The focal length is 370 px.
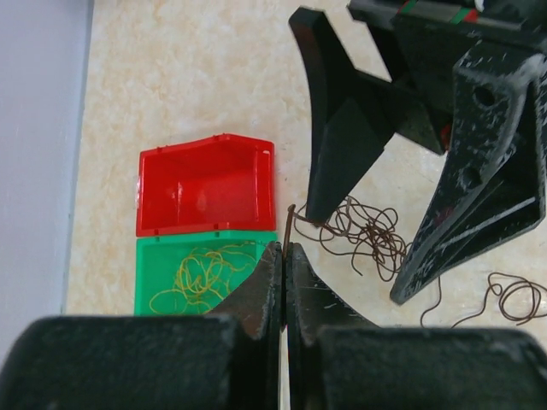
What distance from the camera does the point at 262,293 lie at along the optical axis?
0.09 m

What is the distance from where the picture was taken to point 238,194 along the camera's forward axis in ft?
1.75

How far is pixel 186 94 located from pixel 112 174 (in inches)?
7.39

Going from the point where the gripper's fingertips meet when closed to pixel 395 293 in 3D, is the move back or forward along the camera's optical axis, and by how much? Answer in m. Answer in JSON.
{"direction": "forward", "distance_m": 0.026}

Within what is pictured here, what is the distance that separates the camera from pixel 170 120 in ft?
1.99

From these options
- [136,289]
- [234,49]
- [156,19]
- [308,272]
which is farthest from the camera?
[156,19]

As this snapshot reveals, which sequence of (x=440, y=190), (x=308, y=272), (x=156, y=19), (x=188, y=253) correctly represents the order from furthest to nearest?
1. (x=156, y=19)
2. (x=188, y=253)
3. (x=440, y=190)
4. (x=308, y=272)

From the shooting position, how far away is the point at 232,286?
0.51 metres

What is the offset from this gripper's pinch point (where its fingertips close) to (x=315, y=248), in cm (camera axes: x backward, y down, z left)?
(-33.1, 3.8, -5.0)

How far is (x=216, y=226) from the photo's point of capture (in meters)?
0.45

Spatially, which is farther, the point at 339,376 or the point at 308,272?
the point at 308,272

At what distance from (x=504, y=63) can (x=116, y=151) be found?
0.64 meters

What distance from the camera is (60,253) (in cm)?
65.3

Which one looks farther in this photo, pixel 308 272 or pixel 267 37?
pixel 267 37

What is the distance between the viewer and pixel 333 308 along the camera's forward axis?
0.266 ft

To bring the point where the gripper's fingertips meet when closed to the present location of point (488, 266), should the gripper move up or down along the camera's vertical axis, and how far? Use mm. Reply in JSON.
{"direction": "down", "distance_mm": 49}

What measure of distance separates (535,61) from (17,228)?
2.294 feet

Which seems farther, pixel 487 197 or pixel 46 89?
pixel 46 89

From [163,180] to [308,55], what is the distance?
401mm

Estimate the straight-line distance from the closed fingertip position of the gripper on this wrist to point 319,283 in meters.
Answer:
0.05

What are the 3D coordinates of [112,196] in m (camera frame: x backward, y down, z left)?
(-0.627, -0.014, 0.270)

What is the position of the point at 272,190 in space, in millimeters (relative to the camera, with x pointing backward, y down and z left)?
(-486, -20, 1)

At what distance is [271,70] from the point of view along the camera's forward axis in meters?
0.55

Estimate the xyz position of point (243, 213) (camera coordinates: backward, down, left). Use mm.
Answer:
(-524, 13, 43)

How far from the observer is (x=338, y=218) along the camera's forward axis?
0.47 metres

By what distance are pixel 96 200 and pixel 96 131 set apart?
0.420 feet
